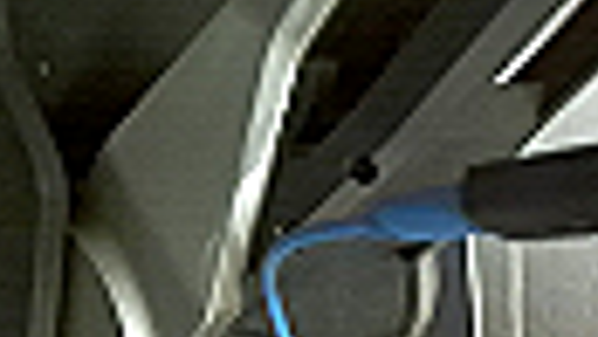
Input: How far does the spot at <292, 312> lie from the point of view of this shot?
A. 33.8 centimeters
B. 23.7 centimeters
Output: B
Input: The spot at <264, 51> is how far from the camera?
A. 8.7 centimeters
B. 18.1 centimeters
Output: B
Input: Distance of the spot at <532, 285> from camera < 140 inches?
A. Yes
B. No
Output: A
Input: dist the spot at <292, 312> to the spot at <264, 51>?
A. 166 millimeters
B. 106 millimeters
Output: B
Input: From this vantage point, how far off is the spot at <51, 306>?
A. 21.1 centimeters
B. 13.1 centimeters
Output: A
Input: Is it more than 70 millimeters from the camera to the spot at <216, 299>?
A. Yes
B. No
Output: A
